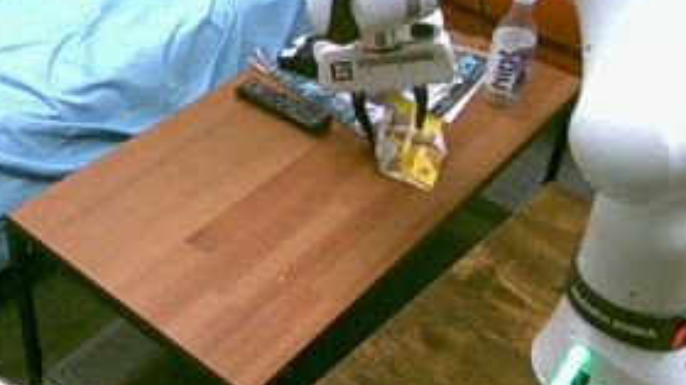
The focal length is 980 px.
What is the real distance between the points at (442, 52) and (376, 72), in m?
0.098
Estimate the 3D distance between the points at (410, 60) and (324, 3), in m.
0.225
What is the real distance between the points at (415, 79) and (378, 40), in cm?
9.2
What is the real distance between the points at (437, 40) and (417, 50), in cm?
3.5
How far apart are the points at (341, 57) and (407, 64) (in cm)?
9.4
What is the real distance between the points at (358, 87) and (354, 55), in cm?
5.1
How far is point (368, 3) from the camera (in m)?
1.216
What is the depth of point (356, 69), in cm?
141.4
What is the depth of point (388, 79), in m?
1.411
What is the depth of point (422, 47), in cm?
137.7
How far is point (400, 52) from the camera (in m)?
1.390
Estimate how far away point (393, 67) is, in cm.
140.0
